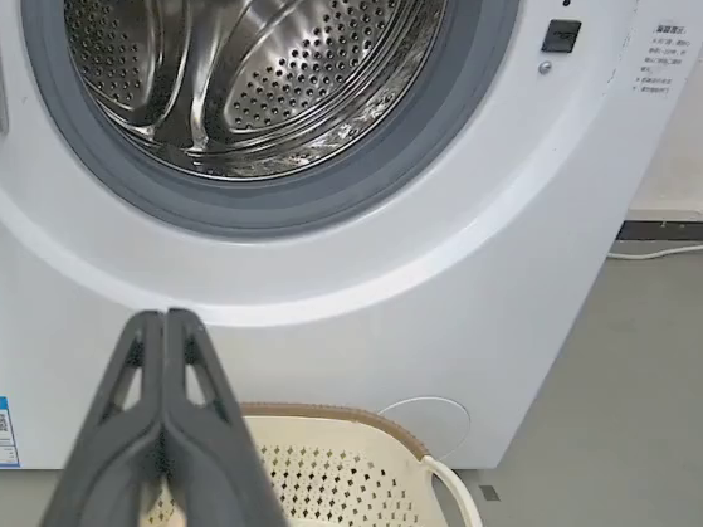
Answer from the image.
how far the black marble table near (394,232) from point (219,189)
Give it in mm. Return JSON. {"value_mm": null}
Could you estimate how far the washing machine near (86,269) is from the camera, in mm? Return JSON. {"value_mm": 479}
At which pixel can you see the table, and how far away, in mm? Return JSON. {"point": null, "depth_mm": null}
